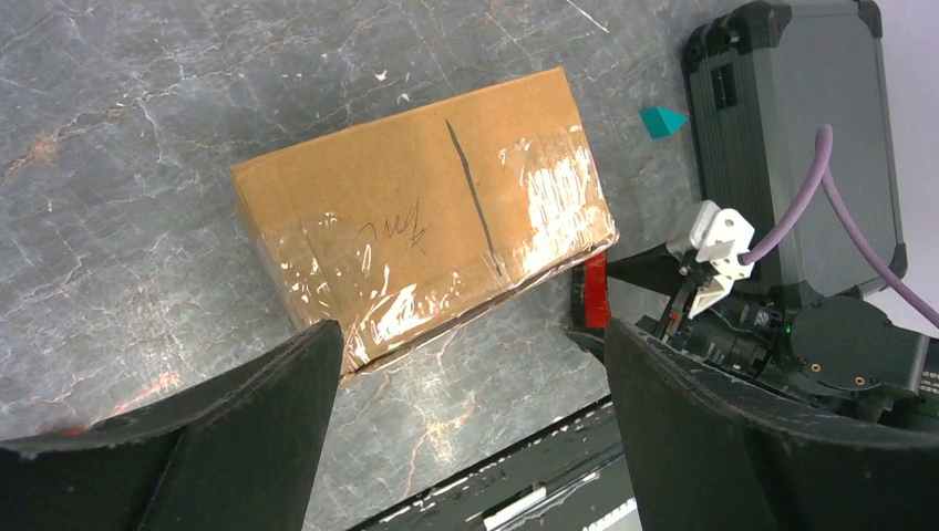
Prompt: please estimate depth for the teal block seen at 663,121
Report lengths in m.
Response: I'd say 0.502 m.

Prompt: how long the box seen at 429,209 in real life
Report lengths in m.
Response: Looks like 0.190 m.

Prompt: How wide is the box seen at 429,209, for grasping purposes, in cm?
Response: 11.2 cm or so.

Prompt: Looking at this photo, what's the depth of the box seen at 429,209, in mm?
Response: Roughly 247 mm from the viewpoint.

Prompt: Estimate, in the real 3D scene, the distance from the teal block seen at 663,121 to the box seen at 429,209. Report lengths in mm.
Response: approx 360 mm

